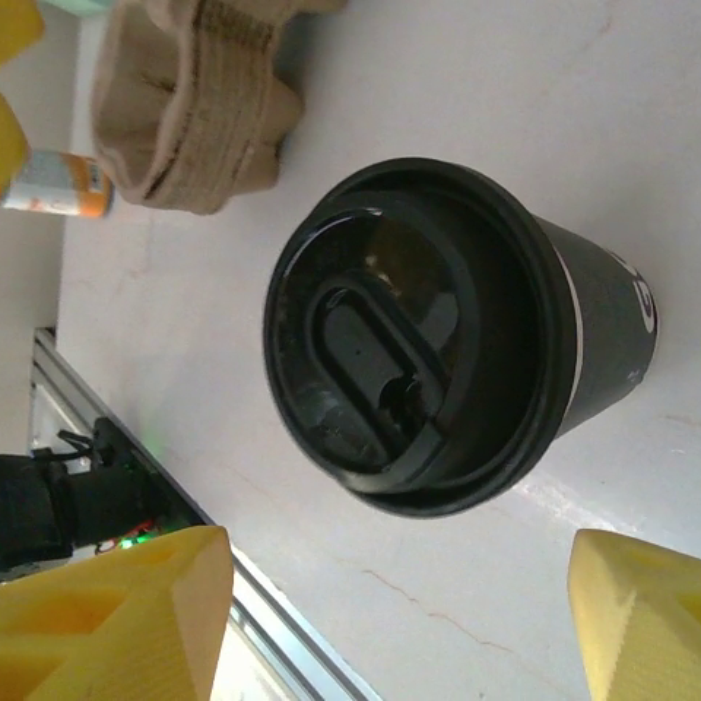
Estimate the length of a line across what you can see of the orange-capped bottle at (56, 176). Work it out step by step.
Physical span ≈ 5.4 cm
Edges: (52, 214), (59, 152)
Span in pixels = sqrt((59 - 52)^2 + (214 - 152)^2) = 62 px
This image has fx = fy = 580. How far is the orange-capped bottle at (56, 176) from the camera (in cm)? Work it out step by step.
Distance = focal length * physical span / span in pixels = 580 * 5.4 / 62 = 50.5 cm
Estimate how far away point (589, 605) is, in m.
0.085
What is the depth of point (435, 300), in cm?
12.1
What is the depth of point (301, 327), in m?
0.145
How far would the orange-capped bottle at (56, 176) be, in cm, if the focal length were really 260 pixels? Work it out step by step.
Distance = focal length * physical span / span in pixels = 260 * 5.4 / 62 = 22.6 cm
